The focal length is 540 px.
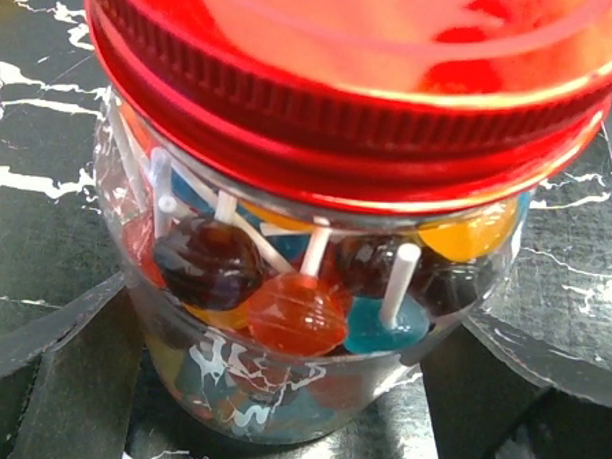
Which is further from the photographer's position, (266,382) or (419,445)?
(419,445)

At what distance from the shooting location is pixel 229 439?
5.93 inches

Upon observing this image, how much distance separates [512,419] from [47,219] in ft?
0.503

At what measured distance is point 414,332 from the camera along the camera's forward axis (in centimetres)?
8.6

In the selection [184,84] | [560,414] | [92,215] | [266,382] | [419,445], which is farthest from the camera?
[92,215]

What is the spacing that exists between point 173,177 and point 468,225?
0.041 meters

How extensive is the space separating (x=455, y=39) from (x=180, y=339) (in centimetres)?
7.0

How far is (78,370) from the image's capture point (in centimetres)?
10.0

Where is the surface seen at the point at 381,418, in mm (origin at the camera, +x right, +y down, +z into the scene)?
(22, 56, 160)

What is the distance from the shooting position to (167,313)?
90 millimetres

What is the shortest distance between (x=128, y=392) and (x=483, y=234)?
0.097 m

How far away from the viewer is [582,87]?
49 mm

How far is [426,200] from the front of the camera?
5.8 cm

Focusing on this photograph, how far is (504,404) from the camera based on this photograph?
8.9 centimetres

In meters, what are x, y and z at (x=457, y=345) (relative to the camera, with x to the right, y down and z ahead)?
(0.031, 0.024, 0.110)

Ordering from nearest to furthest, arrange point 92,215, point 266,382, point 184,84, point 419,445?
point 184,84, point 266,382, point 419,445, point 92,215

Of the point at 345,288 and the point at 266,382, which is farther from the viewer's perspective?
the point at 266,382

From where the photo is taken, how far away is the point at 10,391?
76 millimetres

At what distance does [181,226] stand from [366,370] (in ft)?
0.139

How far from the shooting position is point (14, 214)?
6.88 inches

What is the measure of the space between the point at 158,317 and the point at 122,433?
0.160 ft

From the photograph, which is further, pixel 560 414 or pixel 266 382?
pixel 266 382

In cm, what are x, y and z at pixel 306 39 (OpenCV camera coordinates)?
(0.0, -1.7, 4.7)
